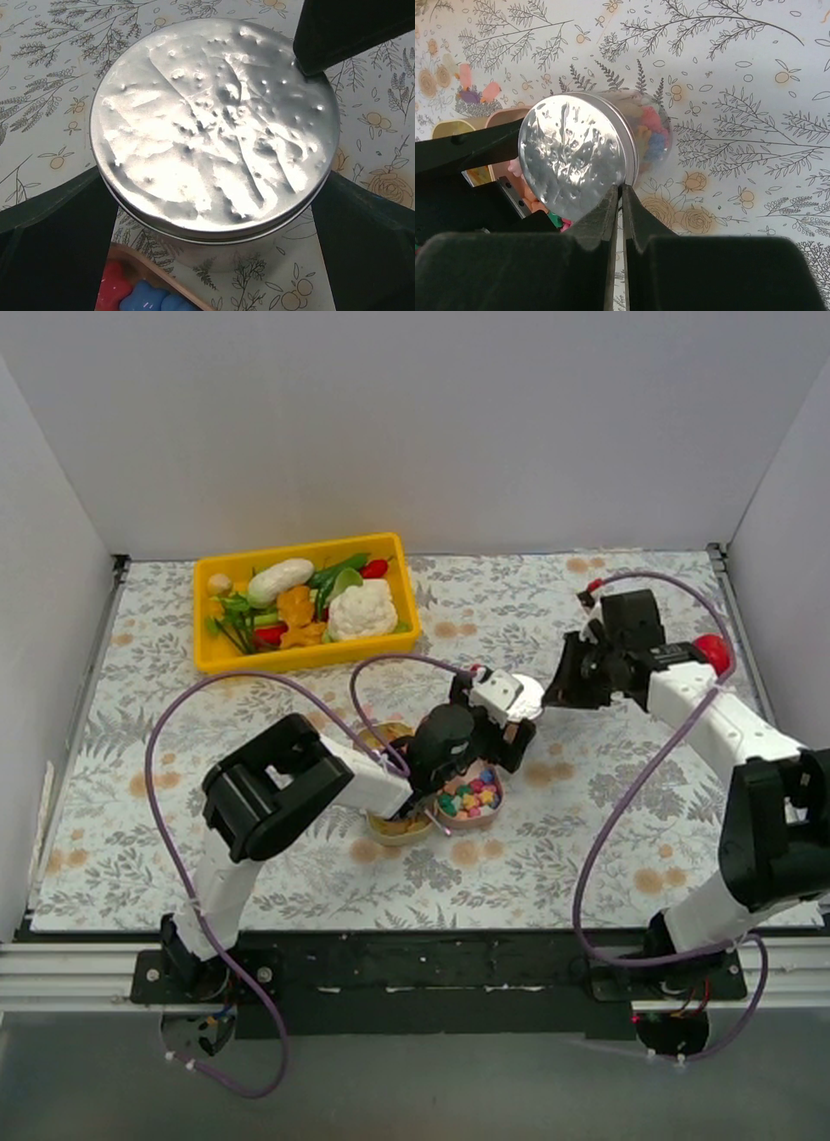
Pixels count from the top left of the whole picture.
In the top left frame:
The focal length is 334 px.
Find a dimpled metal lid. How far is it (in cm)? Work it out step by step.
Position in the image: (215, 122)
Endpoints: (90, 131), (339, 131)
Apparent size = 339 - 90 = 249 px
Actual size ≈ 8.0 cm
Distance = focal length · actual size / apparent size = 334 · 8.0 / 249 = 10.7 cm
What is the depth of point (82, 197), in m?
0.11
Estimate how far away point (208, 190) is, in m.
0.10
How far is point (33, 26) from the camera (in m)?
0.27
